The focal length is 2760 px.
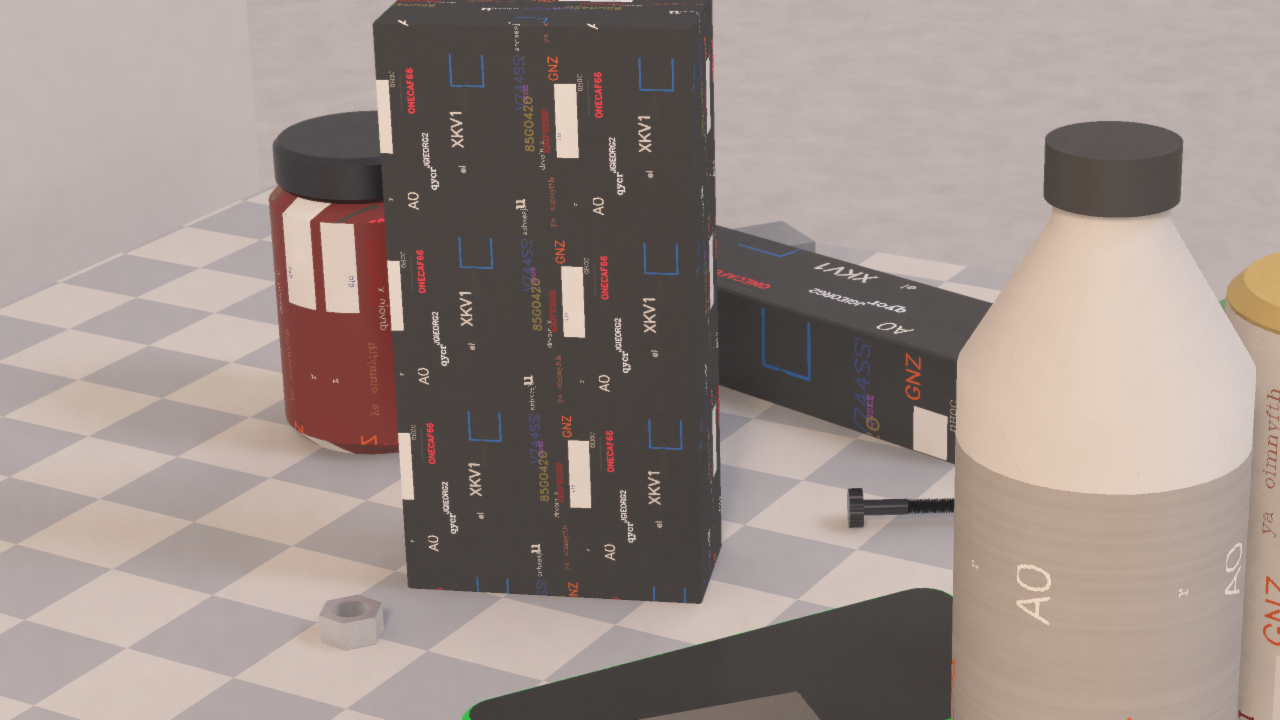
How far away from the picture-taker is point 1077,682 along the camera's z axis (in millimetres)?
617

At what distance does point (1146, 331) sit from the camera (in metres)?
0.597

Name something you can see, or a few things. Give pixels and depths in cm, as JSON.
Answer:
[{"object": "box", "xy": [553, 293], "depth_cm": 76.2}, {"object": "bolt", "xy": [891, 507], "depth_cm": 83.2}]

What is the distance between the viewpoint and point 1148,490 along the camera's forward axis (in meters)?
0.600

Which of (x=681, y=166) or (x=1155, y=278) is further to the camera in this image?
(x=681, y=166)

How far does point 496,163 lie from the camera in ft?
2.463

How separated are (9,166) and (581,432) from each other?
1.350 feet

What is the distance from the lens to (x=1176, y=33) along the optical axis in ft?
12.875

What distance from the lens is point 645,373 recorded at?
0.765 meters

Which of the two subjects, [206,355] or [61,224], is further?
[61,224]

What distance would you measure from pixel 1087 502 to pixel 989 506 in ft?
0.082

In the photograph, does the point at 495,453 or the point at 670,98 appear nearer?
the point at 670,98

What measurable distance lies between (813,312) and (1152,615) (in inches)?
12.22

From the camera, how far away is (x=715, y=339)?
31.29 inches

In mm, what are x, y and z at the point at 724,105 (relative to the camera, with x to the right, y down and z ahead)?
(112, -336, 3638)

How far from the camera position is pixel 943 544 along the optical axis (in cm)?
82.2

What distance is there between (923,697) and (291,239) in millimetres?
274

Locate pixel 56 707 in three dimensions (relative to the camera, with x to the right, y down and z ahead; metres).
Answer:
(-0.157, 0.093, 0.741)
